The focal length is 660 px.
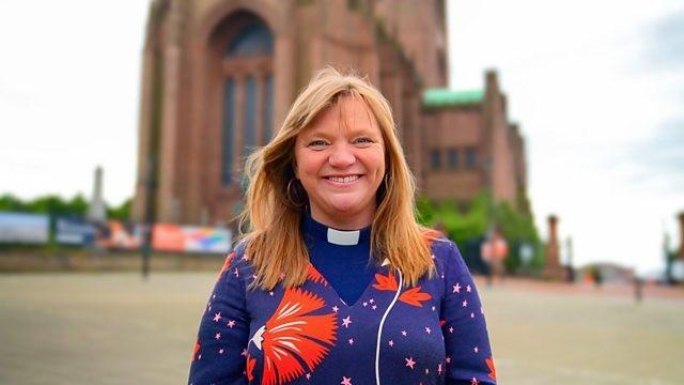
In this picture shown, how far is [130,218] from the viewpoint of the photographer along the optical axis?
4916cm

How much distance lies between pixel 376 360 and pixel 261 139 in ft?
157

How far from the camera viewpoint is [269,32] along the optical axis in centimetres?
4962

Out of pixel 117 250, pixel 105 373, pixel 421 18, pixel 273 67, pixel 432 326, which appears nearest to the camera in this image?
pixel 432 326

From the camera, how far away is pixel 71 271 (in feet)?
97.3

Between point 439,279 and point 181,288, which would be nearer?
point 439,279

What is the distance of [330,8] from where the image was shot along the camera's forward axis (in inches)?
1809

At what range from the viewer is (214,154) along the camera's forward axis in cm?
4991

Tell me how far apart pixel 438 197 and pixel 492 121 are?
8.21 metres

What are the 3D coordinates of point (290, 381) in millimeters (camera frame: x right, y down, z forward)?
(-141, 513, 1785)

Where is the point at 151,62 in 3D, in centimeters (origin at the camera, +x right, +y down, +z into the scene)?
(-1428, -972, 4912)

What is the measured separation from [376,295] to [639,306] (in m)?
21.8

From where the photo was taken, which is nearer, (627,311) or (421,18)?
(627,311)

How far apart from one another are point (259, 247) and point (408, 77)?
58924 mm

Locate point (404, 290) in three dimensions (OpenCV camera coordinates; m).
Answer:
(0.18, 0.28, 1.85)

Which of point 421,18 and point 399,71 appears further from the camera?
point 421,18

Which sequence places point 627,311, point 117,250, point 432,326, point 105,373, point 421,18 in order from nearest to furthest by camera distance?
point 432,326 → point 105,373 → point 627,311 → point 117,250 → point 421,18

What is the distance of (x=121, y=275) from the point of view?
28.8 meters

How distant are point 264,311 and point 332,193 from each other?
0.40 meters

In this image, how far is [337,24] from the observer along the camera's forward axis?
46.6 metres

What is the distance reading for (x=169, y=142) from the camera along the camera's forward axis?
46906 mm

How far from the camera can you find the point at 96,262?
101 feet

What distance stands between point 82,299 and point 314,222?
13.5 m
